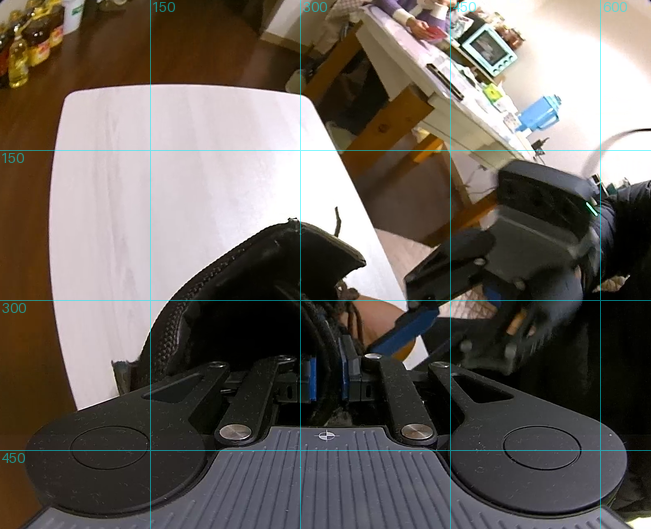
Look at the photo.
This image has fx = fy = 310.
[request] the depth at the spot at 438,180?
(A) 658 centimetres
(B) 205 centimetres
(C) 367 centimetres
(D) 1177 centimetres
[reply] (B) 205 centimetres
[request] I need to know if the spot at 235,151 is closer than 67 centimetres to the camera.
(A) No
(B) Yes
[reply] (B) Yes
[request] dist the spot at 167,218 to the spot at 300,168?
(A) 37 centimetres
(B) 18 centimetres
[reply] (B) 18 centimetres
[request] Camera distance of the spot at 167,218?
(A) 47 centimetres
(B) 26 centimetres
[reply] (B) 26 centimetres
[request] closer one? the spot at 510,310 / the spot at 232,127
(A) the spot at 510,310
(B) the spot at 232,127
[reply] (A) the spot at 510,310
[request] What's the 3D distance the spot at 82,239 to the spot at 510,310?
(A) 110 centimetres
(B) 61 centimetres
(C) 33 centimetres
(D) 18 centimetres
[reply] (C) 33 centimetres
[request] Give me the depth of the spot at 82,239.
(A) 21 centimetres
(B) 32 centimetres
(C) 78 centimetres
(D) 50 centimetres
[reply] (A) 21 centimetres
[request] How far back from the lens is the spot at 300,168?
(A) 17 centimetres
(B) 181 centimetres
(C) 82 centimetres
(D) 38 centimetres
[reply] (D) 38 centimetres
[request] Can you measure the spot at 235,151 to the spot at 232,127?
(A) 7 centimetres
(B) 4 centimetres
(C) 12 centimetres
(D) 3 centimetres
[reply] (B) 4 centimetres
